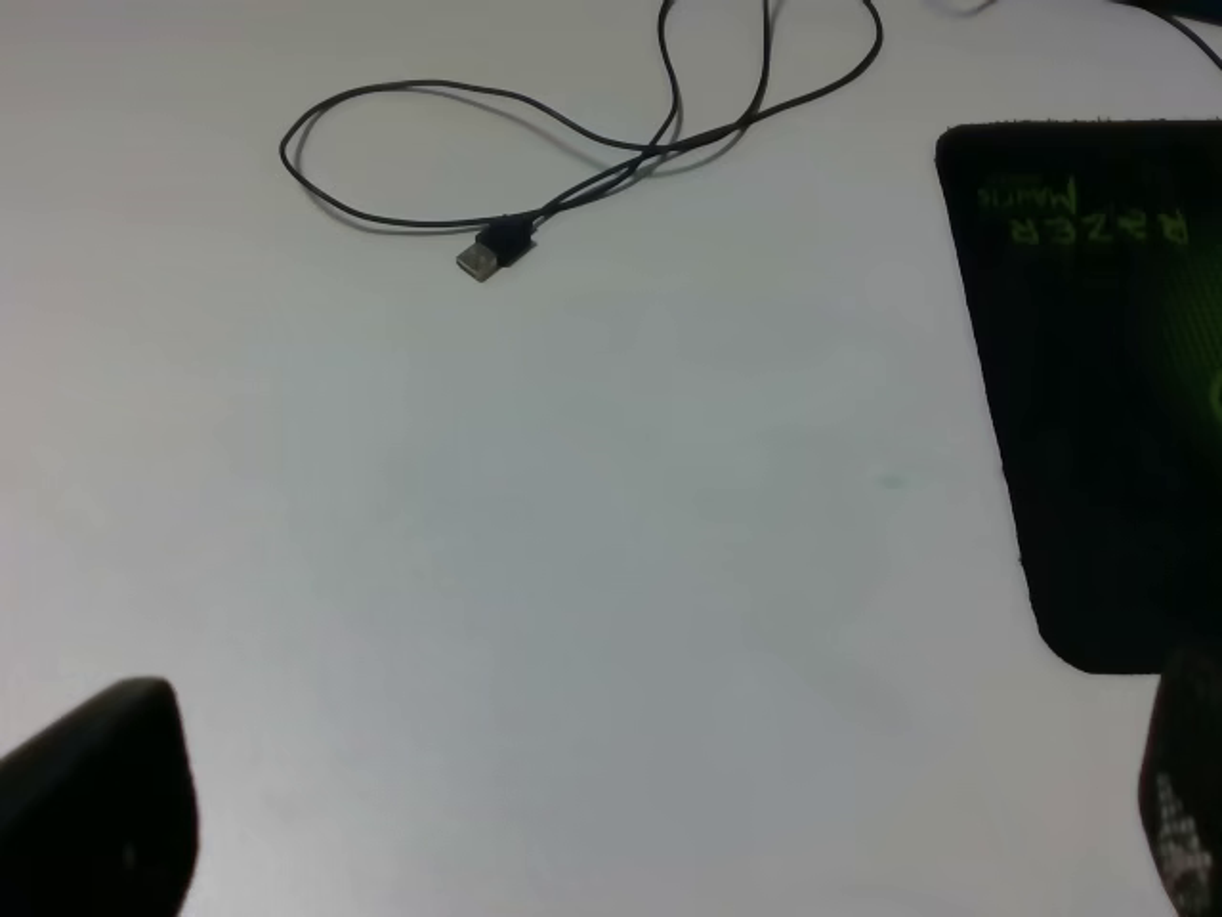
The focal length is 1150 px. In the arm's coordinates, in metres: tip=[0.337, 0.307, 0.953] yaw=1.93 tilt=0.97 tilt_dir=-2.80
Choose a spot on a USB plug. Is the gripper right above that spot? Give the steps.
USB plug: pixel (487, 251)
Spot straight below the gripper: below the image
Gap right in the image ≈ -0.049 m
Gap up in the image ≈ 0.276 m
Image right, in the arm's axes = (cos(yaw), sin(yaw)) = (cos(1.93), sin(1.93)) = (-0.352, 0.936)
Image up, in the arm's axes = (-sin(yaw), cos(yaw)) = (-0.936, -0.352)
Move = gap right × image right + gap up × image up = -0.049 × (-0.352, 0.936) + 0.276 × (-0.936, -0.352) = (-0.241, -0.143) m
Goal = tip + move = (0.337, 0.307) + (-0.241, -0.143) = (0.096, 0.164) m
Length of the move = √((-0.241)² + (-0.143)²) = 0.280 m
Lined up (within 0.02 m)? 0.280 ≥ 0.02, so no
